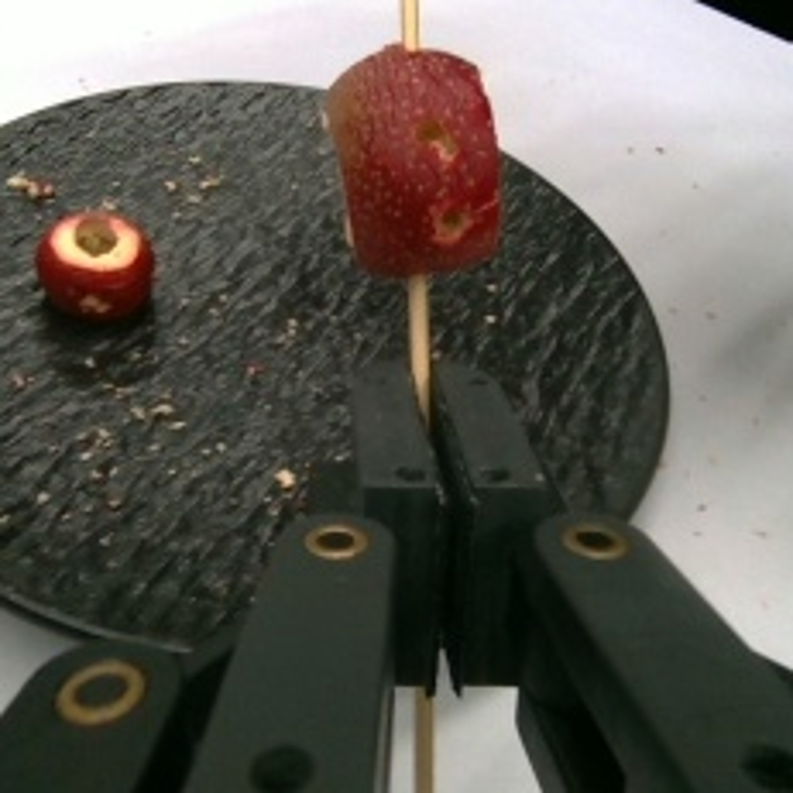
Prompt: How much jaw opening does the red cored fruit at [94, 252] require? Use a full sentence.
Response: For the red cored fruit at [94, 252], the width is 2.8 cm.

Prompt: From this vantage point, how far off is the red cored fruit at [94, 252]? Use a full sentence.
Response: In camera coordinates, the red cored fruit at [94, 252] has a depth of 19.5 cm.

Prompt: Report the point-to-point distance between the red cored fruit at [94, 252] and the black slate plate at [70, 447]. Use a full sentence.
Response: Going straight from the red cored fruit at [94, 252] to the black slate plate at [70, 447] covers 5.7 cm.

